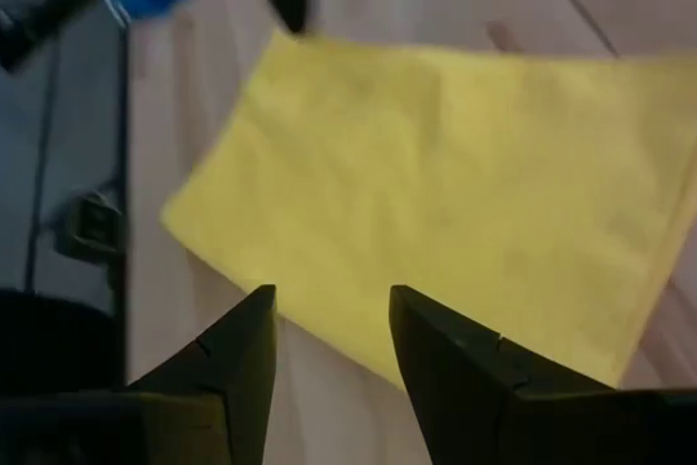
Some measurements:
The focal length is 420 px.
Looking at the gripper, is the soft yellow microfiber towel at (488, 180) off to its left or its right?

right

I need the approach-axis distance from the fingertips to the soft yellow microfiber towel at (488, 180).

around 12.9 cm

